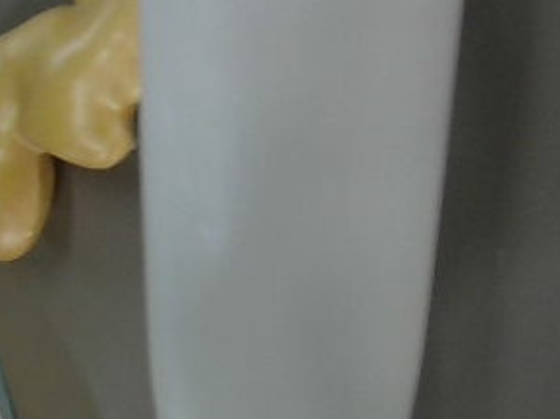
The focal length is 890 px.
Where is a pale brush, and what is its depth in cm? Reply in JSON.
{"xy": [308, 234], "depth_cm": 12.2}
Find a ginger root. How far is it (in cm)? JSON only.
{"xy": [45, 128], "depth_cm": 24.7}
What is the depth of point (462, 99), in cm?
20.5
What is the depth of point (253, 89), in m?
0.119
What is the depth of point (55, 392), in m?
0.324
